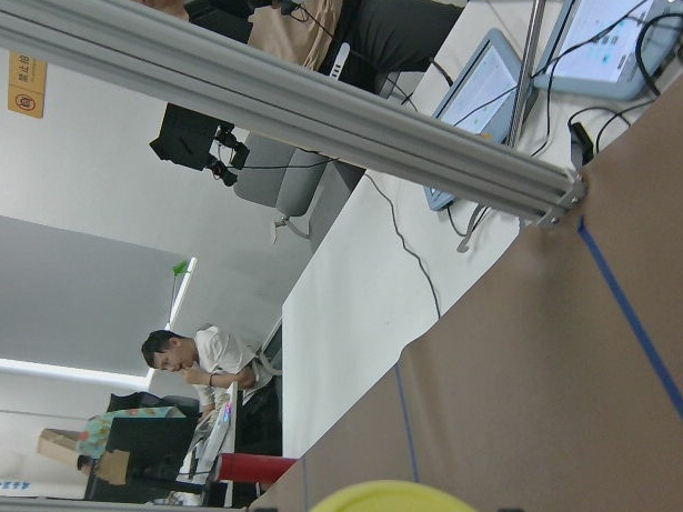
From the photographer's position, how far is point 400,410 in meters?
0.870

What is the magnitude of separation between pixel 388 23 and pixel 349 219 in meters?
0.544

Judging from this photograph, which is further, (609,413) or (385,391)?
(385,391)

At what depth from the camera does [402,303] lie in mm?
1134

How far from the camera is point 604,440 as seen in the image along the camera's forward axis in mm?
500

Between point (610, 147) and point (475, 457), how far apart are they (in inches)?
16.39

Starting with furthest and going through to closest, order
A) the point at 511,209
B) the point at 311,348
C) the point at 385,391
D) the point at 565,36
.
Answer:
the point at 311,348
the point at 385,391
the point at 565,36
the point at 511,209

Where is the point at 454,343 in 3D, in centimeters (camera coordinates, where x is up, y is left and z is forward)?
(-12.8, -16.5, 74.9)

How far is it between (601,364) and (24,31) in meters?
0.590

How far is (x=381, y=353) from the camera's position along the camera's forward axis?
47.08 inches

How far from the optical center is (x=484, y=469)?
0.654 m

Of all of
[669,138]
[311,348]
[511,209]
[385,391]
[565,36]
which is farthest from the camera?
[311,348]

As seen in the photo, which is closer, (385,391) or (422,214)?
(385,391)

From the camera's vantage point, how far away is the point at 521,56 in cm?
82.6

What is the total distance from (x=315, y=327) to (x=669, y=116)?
4.206 ft

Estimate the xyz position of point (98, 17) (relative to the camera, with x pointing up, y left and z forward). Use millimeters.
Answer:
(185, 188, 393)

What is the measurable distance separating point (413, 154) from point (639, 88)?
24.5 cm

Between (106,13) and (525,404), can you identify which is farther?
(525,404)

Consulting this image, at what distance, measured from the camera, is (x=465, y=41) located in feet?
3.222

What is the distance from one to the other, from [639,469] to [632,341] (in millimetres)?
114

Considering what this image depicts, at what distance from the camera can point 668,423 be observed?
1.458 feet

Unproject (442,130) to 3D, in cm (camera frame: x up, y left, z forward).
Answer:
(12.8, -10.3, 52.0)

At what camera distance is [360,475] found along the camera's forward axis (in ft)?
3.178
